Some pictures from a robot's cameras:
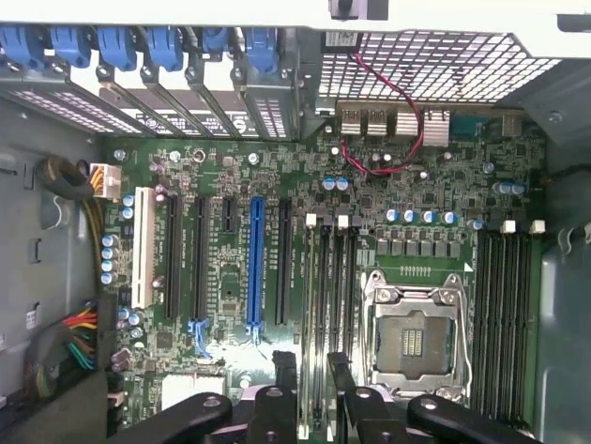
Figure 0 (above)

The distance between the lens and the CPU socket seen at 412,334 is 266 mm.
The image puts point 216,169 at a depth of 273 mm.
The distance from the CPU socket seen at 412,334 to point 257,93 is 198 mm.
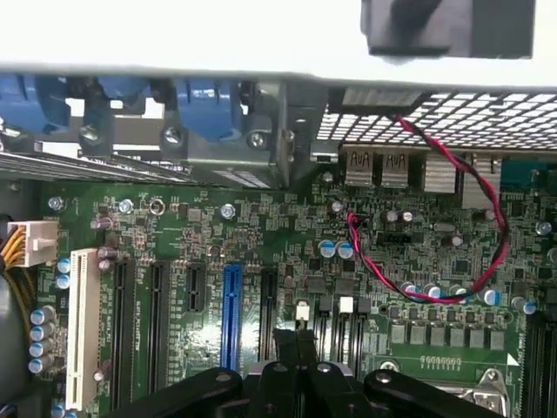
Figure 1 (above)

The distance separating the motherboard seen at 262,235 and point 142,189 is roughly 73 mm.
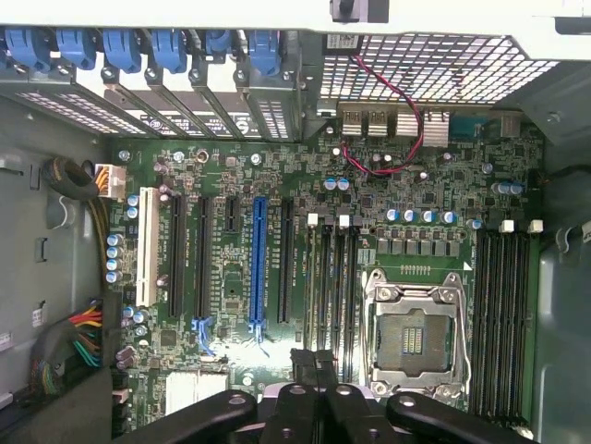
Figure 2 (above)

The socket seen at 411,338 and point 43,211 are 259 mm apart.
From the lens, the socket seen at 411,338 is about 267 mm away.
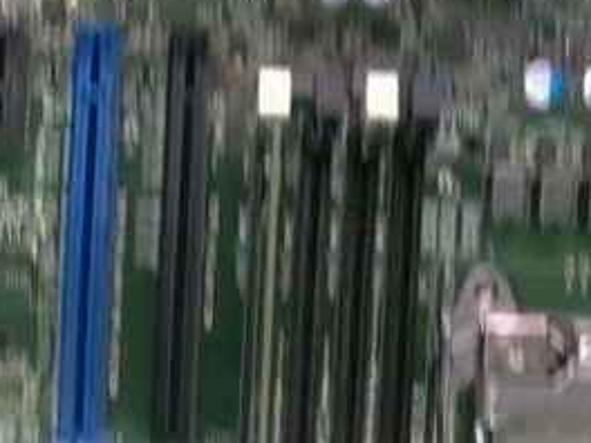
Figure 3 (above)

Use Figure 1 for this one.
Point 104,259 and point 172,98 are 139 mm apart.
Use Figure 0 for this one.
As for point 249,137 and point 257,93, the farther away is point 249,137.
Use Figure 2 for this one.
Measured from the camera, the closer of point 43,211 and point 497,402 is point 43,211.
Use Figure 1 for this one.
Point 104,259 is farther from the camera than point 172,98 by 108 mm.
